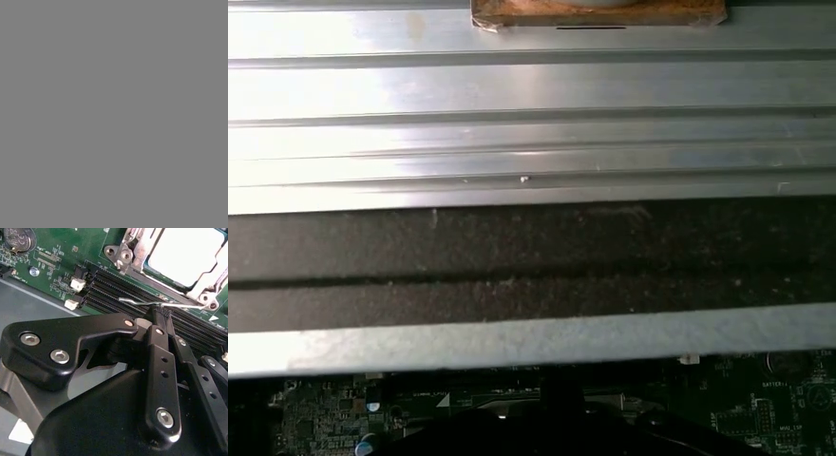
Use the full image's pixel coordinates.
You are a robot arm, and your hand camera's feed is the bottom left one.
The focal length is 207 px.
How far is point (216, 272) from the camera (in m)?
0.151
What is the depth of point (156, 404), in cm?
6.6
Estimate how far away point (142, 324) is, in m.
0.127
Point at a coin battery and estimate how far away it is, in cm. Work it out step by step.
Location: (18, 236)
Edges: (4, 240), (33, 233)
Apparent span = sqrt((33 - 4)^2 + (240 - 233)^2) = 30 px
True span ≈ 2.3 cm
Depth = focal length * true span / apparent span = 207 * 2.3 / 30 = 15.9 cm
